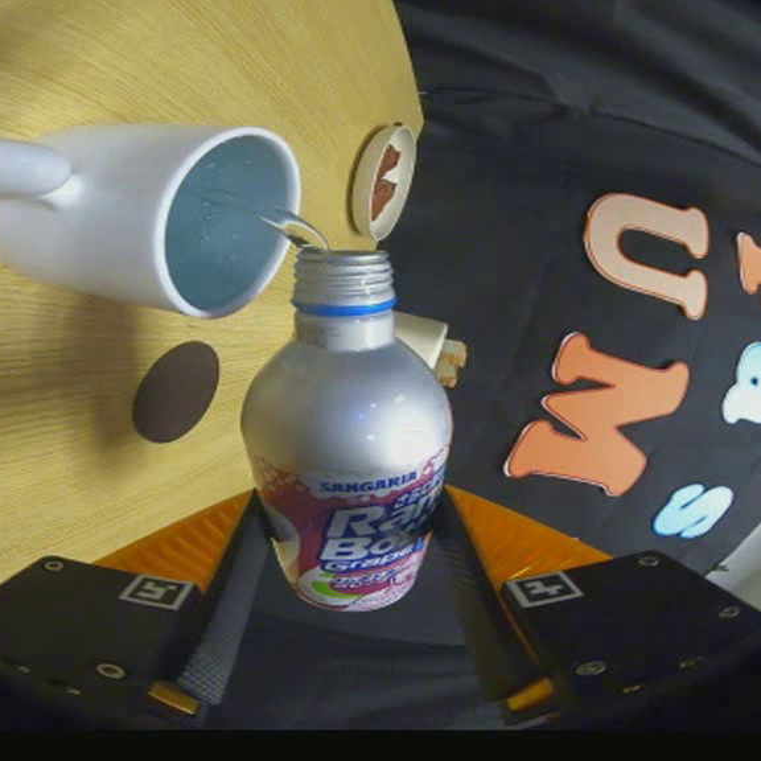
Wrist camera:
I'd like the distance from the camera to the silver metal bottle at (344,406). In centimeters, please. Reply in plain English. The range from the camera to the silver metal bottle at (344,406) is 10.5 cm.
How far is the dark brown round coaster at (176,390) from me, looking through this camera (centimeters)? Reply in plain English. Relative to the camera, the dark brown round coaster at (176,390) sits at a depth of 32.2 cm.
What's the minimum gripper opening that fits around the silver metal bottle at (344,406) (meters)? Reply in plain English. The true width of the silver metal bottle at (344,406) is 0.059 m.
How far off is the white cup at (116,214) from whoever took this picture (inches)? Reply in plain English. The white cup at (116,214) has a depth from the camera of 4.4 in.
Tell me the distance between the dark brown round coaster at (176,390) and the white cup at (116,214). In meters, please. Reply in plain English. From the dark brown round coaster at (176,390) to the white cup at (116,214) it is 0.239 m.
